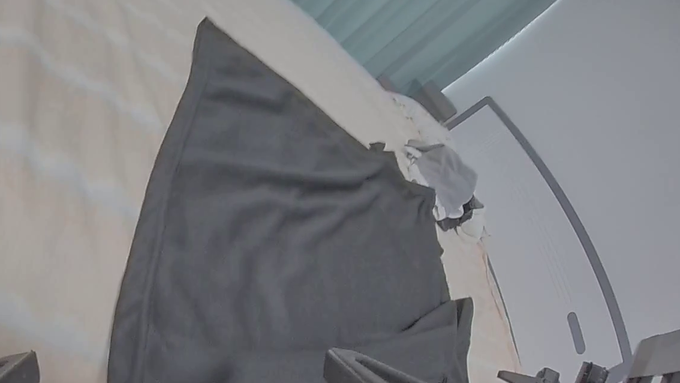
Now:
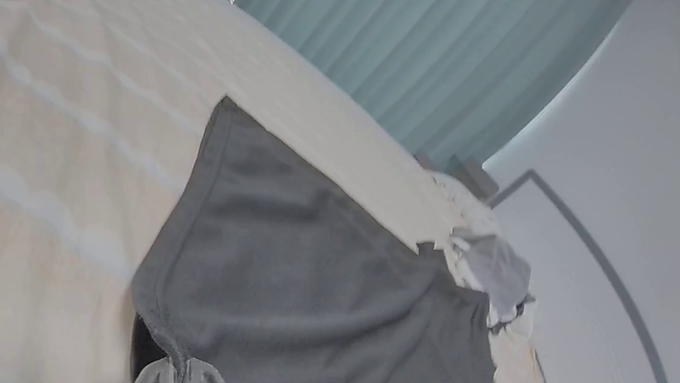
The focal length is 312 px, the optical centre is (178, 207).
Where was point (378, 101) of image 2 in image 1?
[342, 25]
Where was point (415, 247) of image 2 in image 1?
[368, 145]
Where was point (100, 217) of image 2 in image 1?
[138, 98]
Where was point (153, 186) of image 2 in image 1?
[166, 81]
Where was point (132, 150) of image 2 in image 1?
[147, 56]
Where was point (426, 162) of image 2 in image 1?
[388, 84]
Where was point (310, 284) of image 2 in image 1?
[280, 150]
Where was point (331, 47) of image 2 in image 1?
out of view
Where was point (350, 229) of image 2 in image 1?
[310, 121]
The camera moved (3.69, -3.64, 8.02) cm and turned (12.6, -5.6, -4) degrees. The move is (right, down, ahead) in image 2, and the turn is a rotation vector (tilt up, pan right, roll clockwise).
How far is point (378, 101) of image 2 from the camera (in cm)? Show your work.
Same point in image 1: (342, 25)
Lens distortion: too large to triangulate
Depth by eye ≈ 143.5 cm
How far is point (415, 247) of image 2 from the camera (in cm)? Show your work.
Same point in image 1: (368, 145)
Lens distortion: too large to triangulate
Depth by eye ≈ 42.2 cm
